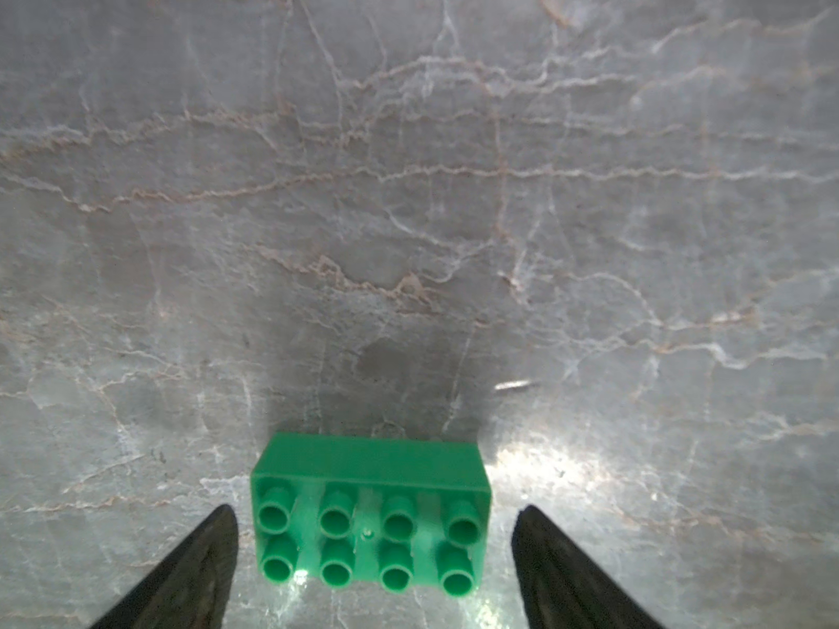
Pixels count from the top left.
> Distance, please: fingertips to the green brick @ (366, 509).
about 0.8cm
